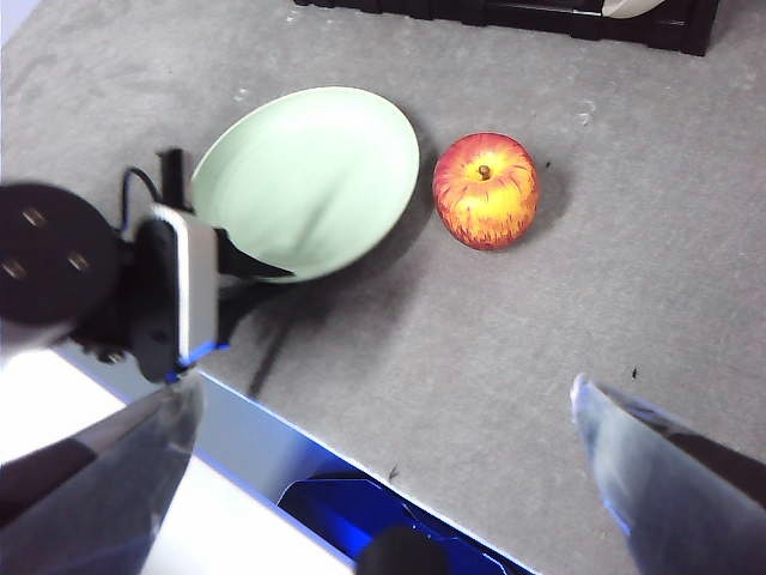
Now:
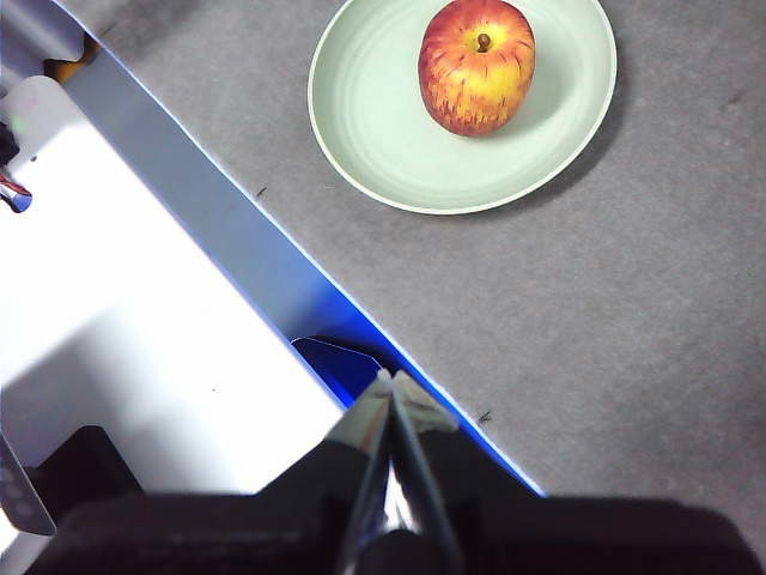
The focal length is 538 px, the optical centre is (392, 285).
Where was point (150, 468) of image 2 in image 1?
out of view
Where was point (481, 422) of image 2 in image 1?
[391, 478]
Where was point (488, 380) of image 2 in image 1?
[388, 439]
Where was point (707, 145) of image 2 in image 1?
hidden
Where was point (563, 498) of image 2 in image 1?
on the gripper
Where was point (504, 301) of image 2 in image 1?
[385, 367]
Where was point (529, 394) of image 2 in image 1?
[424, 440]
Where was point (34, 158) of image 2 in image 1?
out of view
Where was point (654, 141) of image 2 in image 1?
hidden
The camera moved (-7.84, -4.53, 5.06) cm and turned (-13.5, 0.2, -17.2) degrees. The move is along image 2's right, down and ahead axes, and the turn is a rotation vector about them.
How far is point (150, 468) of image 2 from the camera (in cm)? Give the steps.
Same point in image 1: out of view, so can't triangulate
Estimated depth ~ 36.3 cm
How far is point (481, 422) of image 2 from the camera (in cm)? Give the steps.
Same point in image 1: (391, 478)
Lens distortion: small
With the camera's turn undone = (391, 478) rotated by (13.5, -0.2, 17.2) degrees = (353, 337)
Disparity in x = 353 - 481 = -128 px
Pixels from centre = 353 - 392 = -39 px
Depth = (focal length * move right - pixels from centre * move ahead) / disparity = (538 * (-7.84) - (-39) * 5.06) / (-128) = (-4217.92 - (-197.34)) / (-128) = -4020.58 / (-128) = 31.4 cm
